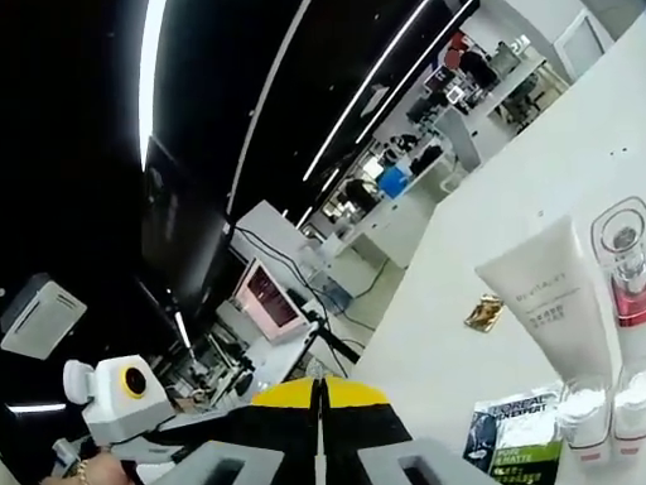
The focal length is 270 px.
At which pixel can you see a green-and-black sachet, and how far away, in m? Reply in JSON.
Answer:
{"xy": [512, 443], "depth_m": 0.145}

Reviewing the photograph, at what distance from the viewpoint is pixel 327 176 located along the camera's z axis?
5.51 meters

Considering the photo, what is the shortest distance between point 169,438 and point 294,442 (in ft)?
0.56

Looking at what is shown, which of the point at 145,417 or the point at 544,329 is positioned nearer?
the point at 544,329

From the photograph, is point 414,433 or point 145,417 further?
point 414,433

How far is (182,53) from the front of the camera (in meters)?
1.61

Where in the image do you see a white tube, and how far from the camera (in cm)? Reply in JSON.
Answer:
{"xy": [546, 305], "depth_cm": 10.1}

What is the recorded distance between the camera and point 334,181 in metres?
5.49

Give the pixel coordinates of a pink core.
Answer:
[630, 279]

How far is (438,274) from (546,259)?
0.56 metres

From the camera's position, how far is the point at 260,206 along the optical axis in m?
4.92

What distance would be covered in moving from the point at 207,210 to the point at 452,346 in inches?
21.99

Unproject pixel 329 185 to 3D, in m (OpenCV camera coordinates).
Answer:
(0.145, -1.200, 5.487)

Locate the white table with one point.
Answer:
(626, 109)

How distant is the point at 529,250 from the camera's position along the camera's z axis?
0.10 m

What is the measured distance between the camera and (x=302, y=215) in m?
5.56

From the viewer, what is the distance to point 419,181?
2.64 metres

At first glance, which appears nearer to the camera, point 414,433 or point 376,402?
point 376,402

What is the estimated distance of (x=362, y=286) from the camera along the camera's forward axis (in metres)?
3.84

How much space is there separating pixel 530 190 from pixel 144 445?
0.73m

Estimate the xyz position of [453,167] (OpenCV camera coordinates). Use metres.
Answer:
(1.318, -0.779, 2.407)
